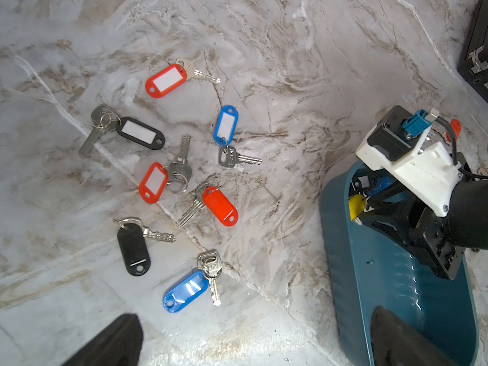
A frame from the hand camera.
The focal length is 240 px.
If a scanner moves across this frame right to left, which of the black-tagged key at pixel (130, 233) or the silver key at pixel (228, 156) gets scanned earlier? The silver key.
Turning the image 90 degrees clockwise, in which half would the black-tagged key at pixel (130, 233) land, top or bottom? Top.
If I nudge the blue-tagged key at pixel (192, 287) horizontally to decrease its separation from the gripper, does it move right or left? Right.
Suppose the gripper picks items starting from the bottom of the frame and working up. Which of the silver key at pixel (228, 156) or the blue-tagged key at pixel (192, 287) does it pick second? The silver key.
